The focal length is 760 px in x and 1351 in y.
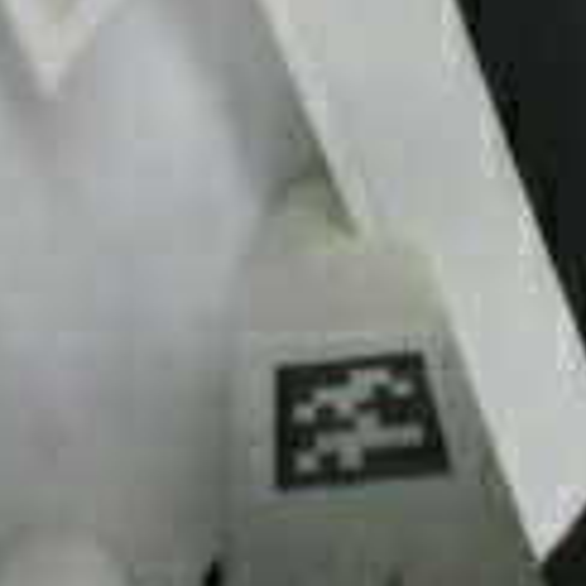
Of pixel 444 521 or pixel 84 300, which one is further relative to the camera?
pixel 84 300

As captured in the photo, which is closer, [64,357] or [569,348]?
[569,348]

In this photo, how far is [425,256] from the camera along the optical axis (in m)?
0.126

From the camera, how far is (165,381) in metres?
0.156

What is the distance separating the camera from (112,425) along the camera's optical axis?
0.157 meters

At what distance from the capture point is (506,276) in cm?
12.7

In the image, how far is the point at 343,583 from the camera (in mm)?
70

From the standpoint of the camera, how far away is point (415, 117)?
12.2 cm

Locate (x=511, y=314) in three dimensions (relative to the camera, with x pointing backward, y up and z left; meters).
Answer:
(-0.129, -0.002, -0.038)

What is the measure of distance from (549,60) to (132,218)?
85 millimetres

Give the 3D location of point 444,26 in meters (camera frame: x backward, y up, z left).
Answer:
(-0.119, 0.024, -0.024)

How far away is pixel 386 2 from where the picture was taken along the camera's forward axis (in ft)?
0.389

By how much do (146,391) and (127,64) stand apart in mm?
38

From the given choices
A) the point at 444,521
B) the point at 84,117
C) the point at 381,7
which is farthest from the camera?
the point at 84,117

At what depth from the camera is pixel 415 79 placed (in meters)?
0.121

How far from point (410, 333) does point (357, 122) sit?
0.034 m

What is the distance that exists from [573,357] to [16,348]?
106mm

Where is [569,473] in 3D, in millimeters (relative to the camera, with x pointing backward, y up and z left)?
(-134, -18, -49)

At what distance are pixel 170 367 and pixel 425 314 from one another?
2.87 inches

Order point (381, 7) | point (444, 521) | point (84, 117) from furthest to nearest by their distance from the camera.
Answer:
point (84, 117)
point (381, 7)
point (444, 521)

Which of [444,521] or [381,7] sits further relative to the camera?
[381,7]

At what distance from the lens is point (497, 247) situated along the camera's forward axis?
12.7 centimetres
